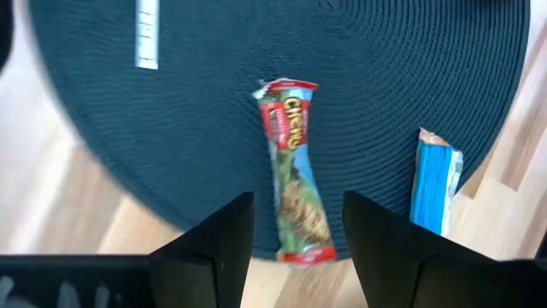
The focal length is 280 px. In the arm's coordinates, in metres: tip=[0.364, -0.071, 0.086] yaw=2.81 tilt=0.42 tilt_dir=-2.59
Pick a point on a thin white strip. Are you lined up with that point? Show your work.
Thin white strip: pixel (147, 34)
Going straight down, the gripper lands at: (254, 180)
Error right in the picture ≈ -0.070 m
Error up in the picture ≈ 0.096 m
Picture right, in the arm's axes = (cos(yaw), sin(yaw)) = (cos(2.81), sin(2.81)) = (-0.946, 0.326)
Picture up, in the arm's axes = (-sin(yaw), cos(yaw)) = (-0.326, -0.946)
Move = error right × picture right + error up × picture up = -0.070 × (-0.946, 0.326) + 0.096 × (-0.326, -0.946) = (0.035, -0.114) m
New position = tip + move = (0.364, -0.071) + (0.035, -0.114) = (0.399, -0.185) m
Length of the move = √(0.035² + (-0.114)²) = 0.119 m
Lined up (within 0.02 m)? 0.119 ≥ 0.02, so no
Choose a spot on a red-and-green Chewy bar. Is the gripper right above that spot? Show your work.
Red-and-green Chewy bar: pixel (294, 171)
Going straight down, the gripper lands at: (254, 180)
Error right in the picture ≈ 0.024 m
Error up in the picture ≈ 0.006 m
Picture right, in the arm's axes = (cos(yaw), sin(yaw)) = (cos(2.81), sin(2.81)) = (-0.946, 0.326)
Picture up, in the arm's axes = (-sin(yaw), cos(yaw)) = (-0.326, -0.946)
Move = error right × picture right + error up × picture up = 0.024 × (-0.946, 0.326) + 0.006 × (-0.326, -0.946) = (-0.025, 0.002) m
New position = tip + move = (0.364, -0.071) + (-0.025, 0.002) = (0.339, -0.069) m
Length of the move = √((-0.025)² + 0.002²) = 0.025 m
Lined up (within 0.02 m)? 0.025 ≥ 0.02, so no
